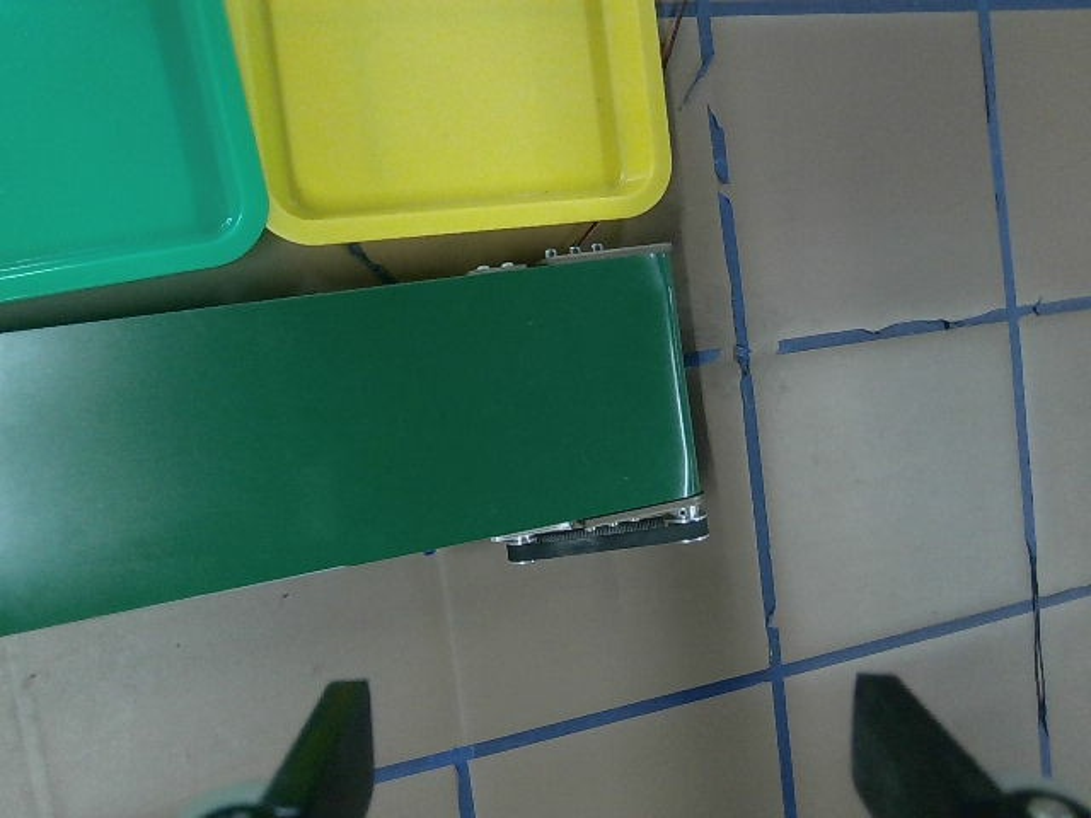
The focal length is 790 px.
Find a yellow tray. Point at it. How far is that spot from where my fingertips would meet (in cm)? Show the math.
Where the fingertips would meet: pixel (608, 699), depth ≈ 16.0 cm
Yellow tray: pixel (415, 118), depth ≈ 49.5 cm
Ahead = object depth − fingertip depth = 49.5 − 16.0 = 33.5 cm
Right of the fingertips ≈ -9.9 cm
Down from the fingertips ≈ -24.0 cm
Distance = √(ahead² + right² + down²) = √(33.5² + (-9.9)² + (-24.0)²) = 42.4 cm
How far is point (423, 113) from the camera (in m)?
0.497
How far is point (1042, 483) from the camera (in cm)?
64.4
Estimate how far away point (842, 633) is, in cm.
60.0
